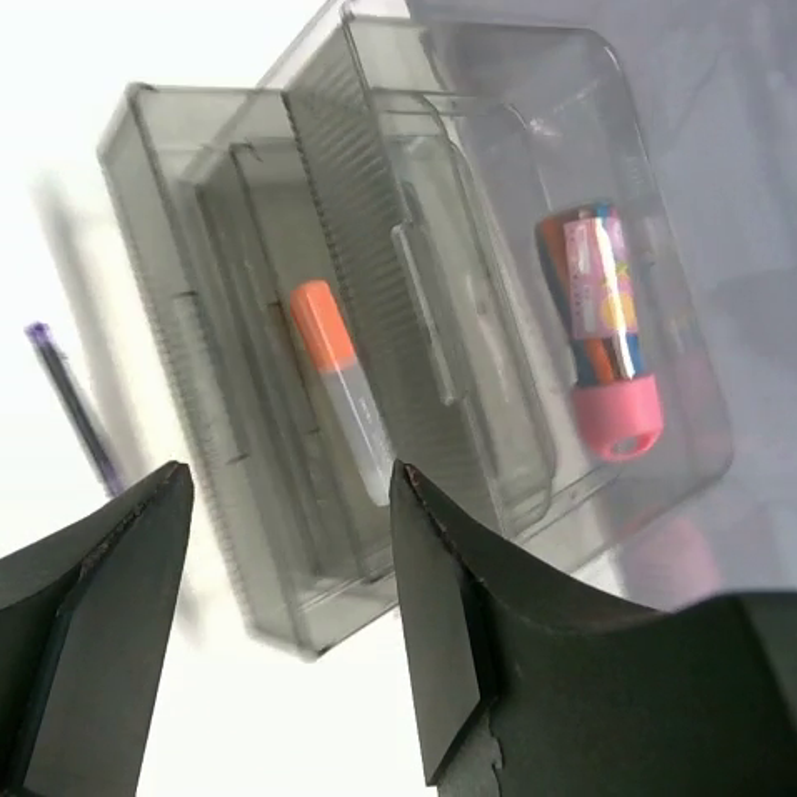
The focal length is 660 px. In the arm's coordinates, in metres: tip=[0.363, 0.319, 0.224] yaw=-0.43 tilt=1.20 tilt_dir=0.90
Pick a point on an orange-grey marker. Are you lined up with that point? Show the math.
Orange-grey marker: at (344, 387)
Where the gripper would land if it went straight down: (78, 524)
Gap right in the image ≈ 0.103 m
Gap up in the image ≈ 0.068 m
Image right, in the arm's axes = (cos(yaw), sin(yaw)) = (cos(-0.43), sin(-0.43)) = (0.909, -0.417)
Image up, in the arm's axes = (-sin(yaw), cos(yaw)) = (0.417, 0.909)
Move = gap right × image right + gap up × image up = 0.103 × (0.909, -0.417) + 0.068 × (0.417, 0.909) = (0.122, 0.019) m
New position = tip + move = (0.363, 0.319) + (0.122, 0.019) = (0.485, 0.338) m
Distance to move = √(0.122² + 0.019²) = 0.123 m
Lined up (within 0.02 m)? 0.123 ≥ 0.02, so no
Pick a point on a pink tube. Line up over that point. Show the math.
Pink tube: at (601, 330)
Where the gripper would land if it went straight down: (78, 524)
Gap right in the image ≈ 0.214 m
Gap up in the image ≈ 0.099 m
Image right, in the arm's axes = (cos(yaw), sin(yaw)) = (cos(-0.43), sin(-0.43)) = (0.909, -0.417)
Image up, in the arm's axes = (-sin(yaw), cos(yaw)) = (0.417, 0.909)
Move = gap right × image right + gap up × image up = 0.214 × (0.909, -0.417) + 0.099 × (0.417, 0.909) = (0.236, 0.001) m
New position = tip + move = (0.363, 0.319) + (0.236, 0.001) = (0.599, 0.320) m
Distance to move = √(0.236² + 0.001²) = 0.236 m
Lined up to begin with (within 0.02 m)? 0.236 ≥ 0.02, so no
